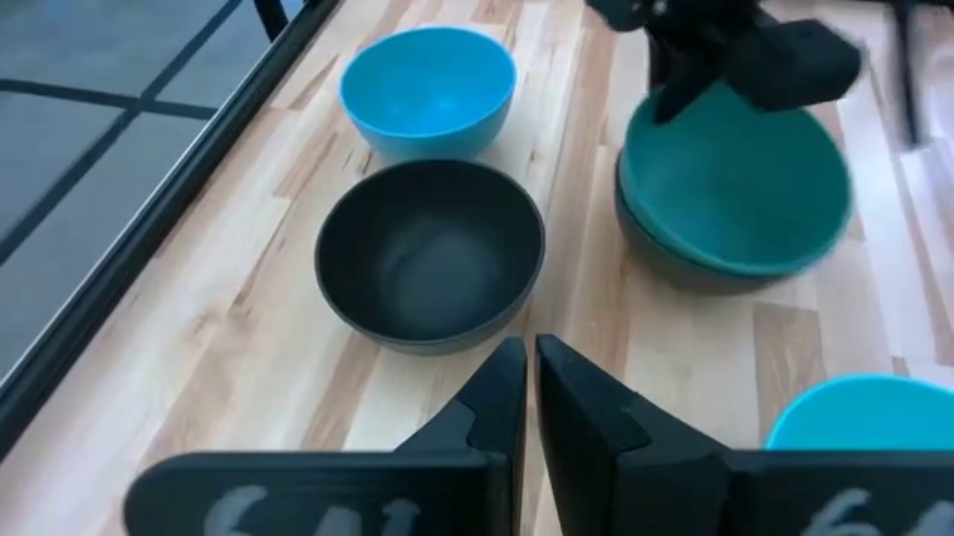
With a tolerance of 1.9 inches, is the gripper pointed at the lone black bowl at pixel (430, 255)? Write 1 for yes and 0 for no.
0
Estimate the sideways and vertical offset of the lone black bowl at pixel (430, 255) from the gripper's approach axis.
left by 0.051 metres / down by 0.060 metres
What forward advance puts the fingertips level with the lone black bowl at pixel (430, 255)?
0.264 metres
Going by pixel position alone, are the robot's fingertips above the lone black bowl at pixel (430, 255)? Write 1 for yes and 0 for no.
0
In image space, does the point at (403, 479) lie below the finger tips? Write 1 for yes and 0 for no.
1
